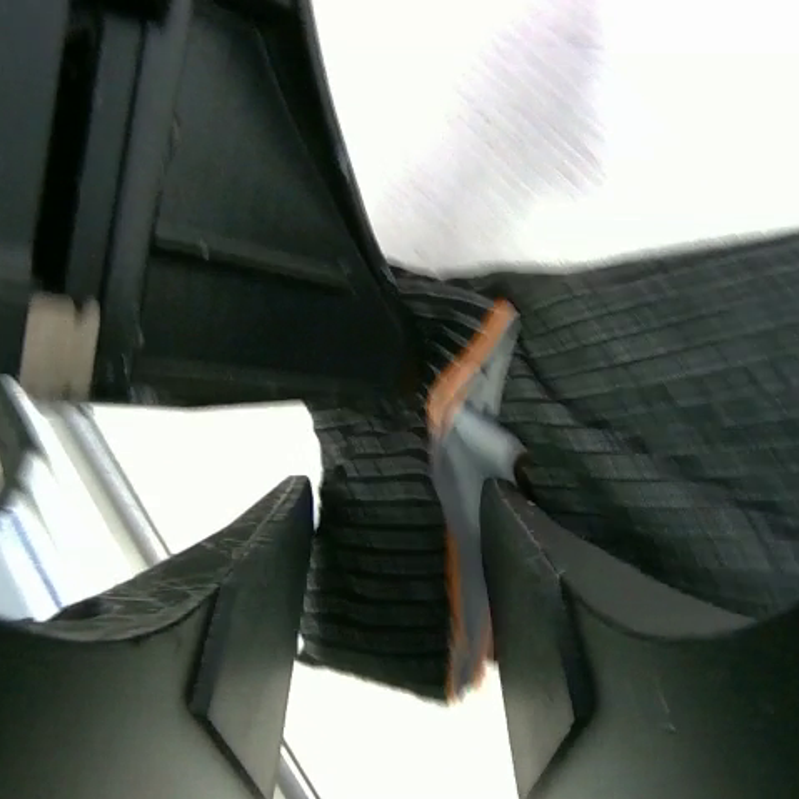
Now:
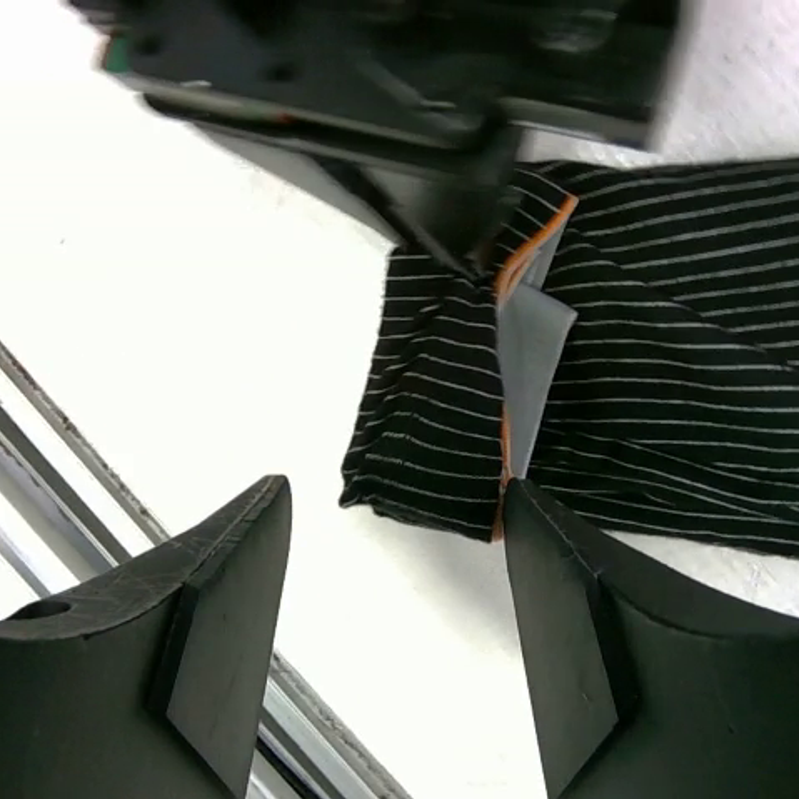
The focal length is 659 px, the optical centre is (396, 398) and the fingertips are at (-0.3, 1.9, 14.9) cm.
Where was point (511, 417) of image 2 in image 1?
[460, 566]
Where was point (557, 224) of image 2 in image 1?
[490, 342]
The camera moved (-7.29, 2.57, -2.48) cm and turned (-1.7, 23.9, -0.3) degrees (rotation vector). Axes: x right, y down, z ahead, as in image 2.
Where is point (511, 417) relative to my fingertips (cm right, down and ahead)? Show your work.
In image 1: (460, 566)
Lens distortion: small
With the camera's turn undone = (460, 566) rotated by (1.7, -23.9, 0.3) degrees = (177, 552)
Disparity in x = 177 - 511 = -334 px
Pixels from centre = 177 - 396 = -219 px
Depth = (focal length * move right - pixels from centre * move ahead) / disparity = (659 * (-7.29) - (-219) * (-2.48)) / (-334) = (-4804.11 - 543.12) / (-334) = -5347.23 / (-334) = 16.0 cm
Right of the camera = (x - centre x) * depth / focal length = (511 - 396) * 16.0 / 659 = 2.8 cm
Down from the camera = (y - centre y) * depth / focal length = (417 - 398) * 16.0 / 659 = 0.5 cm
Offset = (right, down, depth) - fingertips = (2.8, 0.5, 16.0) - (-0.3, 1.9, 14.9) = (3.1, -1.4, 1.1) cm
Between the fingers? no
